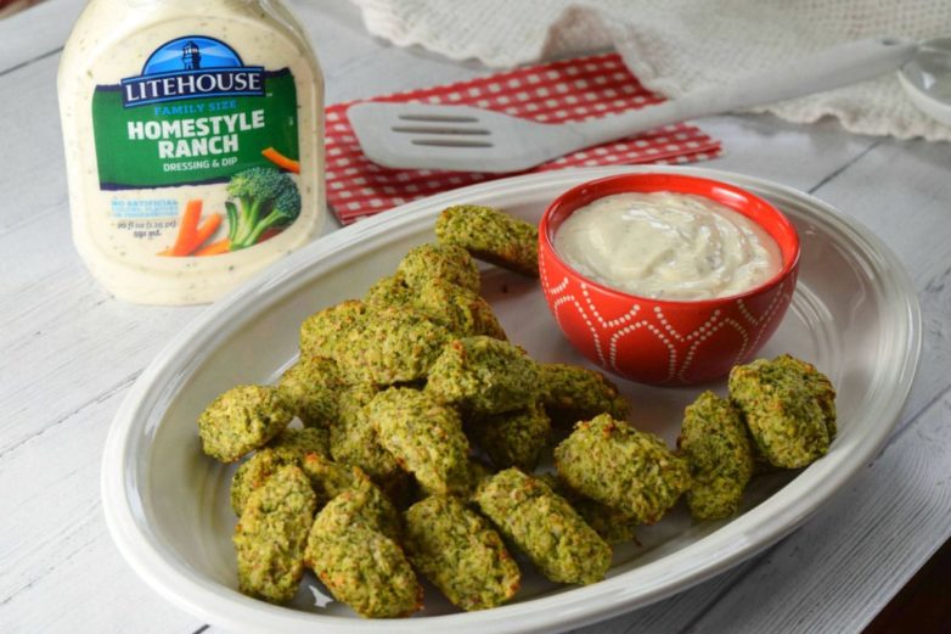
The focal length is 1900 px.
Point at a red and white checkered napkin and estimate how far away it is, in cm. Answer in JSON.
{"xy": [519, 101], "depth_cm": 90.4}
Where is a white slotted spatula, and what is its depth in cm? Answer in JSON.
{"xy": [556, 140], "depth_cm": 85.1}
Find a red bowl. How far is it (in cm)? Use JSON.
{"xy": [665, 323], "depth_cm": 66.3}
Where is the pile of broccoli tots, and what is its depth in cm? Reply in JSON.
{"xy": [471, 444], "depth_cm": 64.0}
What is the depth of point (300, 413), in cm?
65.1
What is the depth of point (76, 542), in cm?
64.9
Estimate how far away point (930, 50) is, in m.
0.908
